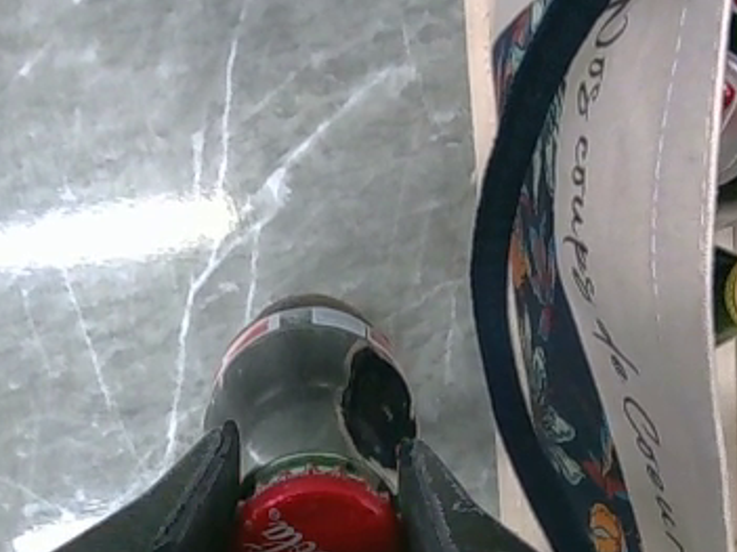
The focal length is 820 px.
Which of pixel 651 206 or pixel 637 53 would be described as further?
pixel 637 53

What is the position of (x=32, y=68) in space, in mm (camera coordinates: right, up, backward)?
(-163, 100, -407)

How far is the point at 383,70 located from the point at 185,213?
4.82 inches

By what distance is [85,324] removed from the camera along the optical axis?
1.324 feet

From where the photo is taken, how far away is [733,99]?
0.303m

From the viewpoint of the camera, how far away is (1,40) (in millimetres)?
406

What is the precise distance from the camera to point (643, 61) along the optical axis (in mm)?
211

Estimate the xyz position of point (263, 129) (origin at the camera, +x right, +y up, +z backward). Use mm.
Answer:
(-52, 72, -418)

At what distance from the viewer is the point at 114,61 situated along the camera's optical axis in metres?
0.411

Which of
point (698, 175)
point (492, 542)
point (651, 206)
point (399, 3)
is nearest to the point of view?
point (492, 542)

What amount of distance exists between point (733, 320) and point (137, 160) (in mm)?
283

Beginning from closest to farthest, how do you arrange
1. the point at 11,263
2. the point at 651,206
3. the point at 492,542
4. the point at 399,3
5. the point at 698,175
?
the point at 492,542 < the point at 698,175 < the point at 651,206 < the point at 11,263 < the point at 399,3

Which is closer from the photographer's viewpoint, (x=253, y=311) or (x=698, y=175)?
(x=698, y=175)

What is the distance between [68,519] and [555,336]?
260 millimetres

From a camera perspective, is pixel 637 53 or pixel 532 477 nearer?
pixel 637 53

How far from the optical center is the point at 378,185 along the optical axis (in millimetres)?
423

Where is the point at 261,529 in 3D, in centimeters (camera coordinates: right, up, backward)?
(-1.3, -3.0, -9.5)

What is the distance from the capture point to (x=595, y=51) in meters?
0.251

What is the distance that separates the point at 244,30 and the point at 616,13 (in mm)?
229

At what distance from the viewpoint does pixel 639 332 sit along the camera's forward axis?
21.1 cm

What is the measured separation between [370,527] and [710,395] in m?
0.103

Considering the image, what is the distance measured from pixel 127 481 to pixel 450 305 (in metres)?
0.186

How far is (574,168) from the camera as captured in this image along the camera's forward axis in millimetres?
252
